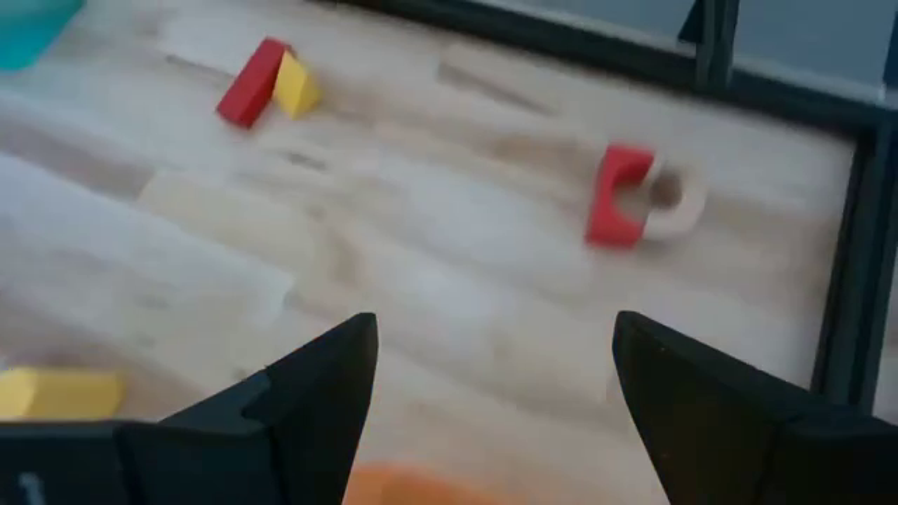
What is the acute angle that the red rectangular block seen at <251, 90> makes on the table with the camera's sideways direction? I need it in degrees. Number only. 65
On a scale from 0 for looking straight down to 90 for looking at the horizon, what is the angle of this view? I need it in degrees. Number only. 20
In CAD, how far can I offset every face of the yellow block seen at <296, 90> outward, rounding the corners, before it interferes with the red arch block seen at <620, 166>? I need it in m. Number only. 0.217
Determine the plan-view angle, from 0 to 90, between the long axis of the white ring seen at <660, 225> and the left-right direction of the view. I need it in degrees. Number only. 53
